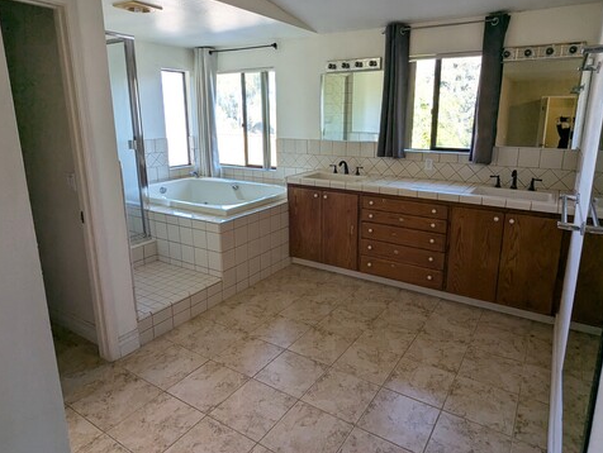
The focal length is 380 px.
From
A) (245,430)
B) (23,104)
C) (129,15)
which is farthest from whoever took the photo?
(129,15)

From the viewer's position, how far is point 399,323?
9.09 ft

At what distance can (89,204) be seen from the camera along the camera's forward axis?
216 centimetres

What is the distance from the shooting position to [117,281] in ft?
7.75

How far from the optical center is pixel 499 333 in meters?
2.61

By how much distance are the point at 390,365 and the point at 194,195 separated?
3.20 m

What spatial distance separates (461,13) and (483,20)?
19 centimetres

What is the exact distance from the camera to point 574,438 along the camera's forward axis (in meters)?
1.15

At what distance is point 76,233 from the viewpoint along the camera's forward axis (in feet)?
8.25

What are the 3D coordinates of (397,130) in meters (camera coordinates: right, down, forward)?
(0.89, -0.89, 3.43)

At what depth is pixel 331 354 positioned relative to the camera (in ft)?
8.01

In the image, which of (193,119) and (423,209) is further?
(193,119)

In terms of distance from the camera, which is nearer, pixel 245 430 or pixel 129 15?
pixel 245 430

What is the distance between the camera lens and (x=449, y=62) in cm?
316

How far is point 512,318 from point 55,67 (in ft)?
11.2

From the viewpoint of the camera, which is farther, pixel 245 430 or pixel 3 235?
pixel 245 430

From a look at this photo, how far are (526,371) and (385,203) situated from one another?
152cm

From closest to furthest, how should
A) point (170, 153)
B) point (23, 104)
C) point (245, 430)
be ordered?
point (245, 430)
point (23, 104)
point (170, 153)

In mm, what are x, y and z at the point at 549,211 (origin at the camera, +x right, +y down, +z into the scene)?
(1669, -101, 2478)

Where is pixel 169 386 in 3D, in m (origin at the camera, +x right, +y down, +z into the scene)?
(-0.72, 0.88, 2.22)

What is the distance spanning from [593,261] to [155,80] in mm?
4364

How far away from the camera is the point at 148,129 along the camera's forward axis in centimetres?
429

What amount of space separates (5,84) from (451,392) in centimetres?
225
